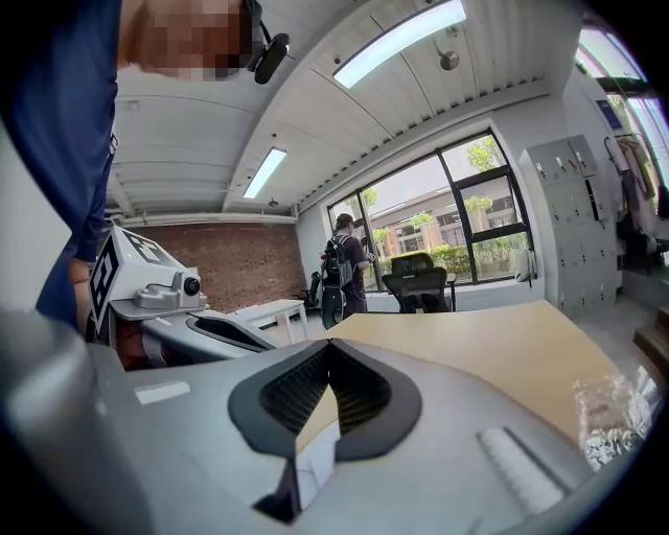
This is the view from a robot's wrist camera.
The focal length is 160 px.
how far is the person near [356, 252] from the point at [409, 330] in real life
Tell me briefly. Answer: The point at [409, 330] and the person near [356, 252] are 0.94 m apart.
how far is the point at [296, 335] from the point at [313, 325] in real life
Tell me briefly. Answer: The point at [313, 325] and the point at [296, 335] are 0.45 m apart.
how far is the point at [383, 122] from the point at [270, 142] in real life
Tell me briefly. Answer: The point at [270, 142] and the point at [383, 122] are 1.55 m apart.
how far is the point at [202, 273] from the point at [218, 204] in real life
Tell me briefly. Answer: The point at [218, 204] and the point at [202, 273] are 1.46 m apart.
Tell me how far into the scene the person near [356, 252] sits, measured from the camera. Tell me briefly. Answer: The distance from the camera to the person near [356, 252] is 1.43 m.
